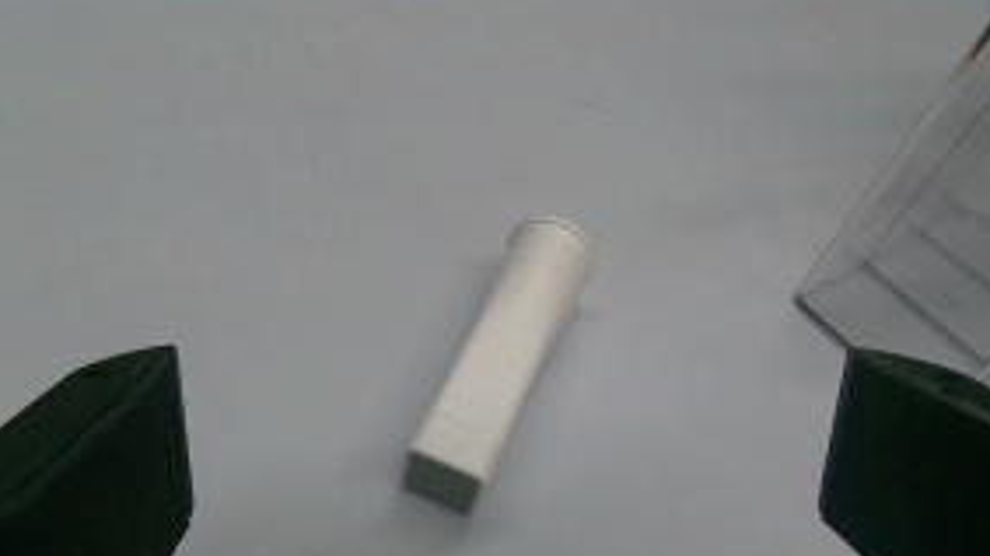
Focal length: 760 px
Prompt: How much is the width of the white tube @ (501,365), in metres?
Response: 0.019 m

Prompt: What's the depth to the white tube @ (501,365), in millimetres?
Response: The camera is 187 mm from the white tube @ (501,365).

